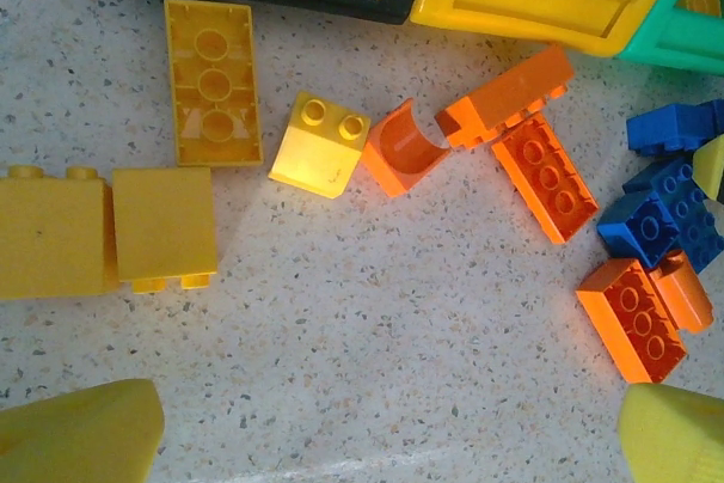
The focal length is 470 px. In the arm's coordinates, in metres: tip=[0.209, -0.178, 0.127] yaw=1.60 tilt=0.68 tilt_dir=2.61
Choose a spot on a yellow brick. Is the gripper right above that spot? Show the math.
Yellow brick: pixel (56, 222)
Where the gripper would land: (283, 337)
Offset right in the picture: about -0.079 m
Offset up in the picture: about 0.042 m
Picture right, in the arm's axes = (cos(yaw), sin(yaw)) = (cos(1.60), sin(1.60)) = (-0.029, 1.000)
Picture up, in the arm's axes = (-sin(yaw), cos(yaw)) = (-1.000, -0.029)
Move = offset right * picture right + offset up * picture up = -0.079 * (-0.029, 1.000) + 0.042 * (-1.000, -0.029) = (-0.040, -0.080) m
Goal = tip + move = (0.209, -0.178) + (-0.040, -0.080) = (0.169, -0.258) m
Length of the move = sqrt((-0.040)^2 + (-0.080)^2) = 0.089 m
Lined up (within 0.02 m)? 0.089 >= 0.02, so no
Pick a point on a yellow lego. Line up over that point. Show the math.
Yellow lego: pixel (213, 80)
Where the gripper would land: (283, 337)
Offset right in the picture: about -0.033 m
Offset up in the picture: about 0.101 m
Picture right, in the arm's axes = (cos(yaw), sin(yaw)) = (cos(1.60), sin(1.60)) = (-0.029, 1.000)
Picture up, in the arm's axes = (-sin(yaw), cos(yaw)) = (-1.000, -0.029)
Move = offset right * picture right + offset up * picture up = -0.033 * (-0.029, 1.000) + 0.101 * (-1.000, -0.029) = (-0.100, -0.036) m
Goal = tip + move = (0.209, -0.178) + (-0.100, -0.036) = (0.109, -0.214) m
Length of the move = sqrt((-0.100)^2 + (-0.036)^2) = 0.106 m
Lined up before moving (within 0.02 m)? 0.106 >= 0.02, so no
